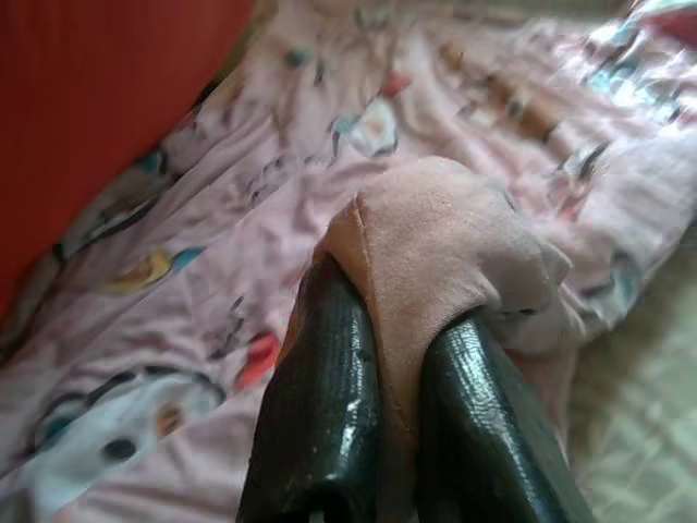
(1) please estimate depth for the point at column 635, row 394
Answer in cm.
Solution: 39.0
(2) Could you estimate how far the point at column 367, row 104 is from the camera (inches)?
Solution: 27.5
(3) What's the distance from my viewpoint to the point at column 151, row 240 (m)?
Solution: 0.482
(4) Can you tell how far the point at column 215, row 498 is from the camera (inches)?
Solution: 10.5
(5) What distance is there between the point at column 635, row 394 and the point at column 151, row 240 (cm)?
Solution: 50.4
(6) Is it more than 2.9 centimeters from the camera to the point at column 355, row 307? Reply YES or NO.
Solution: YES
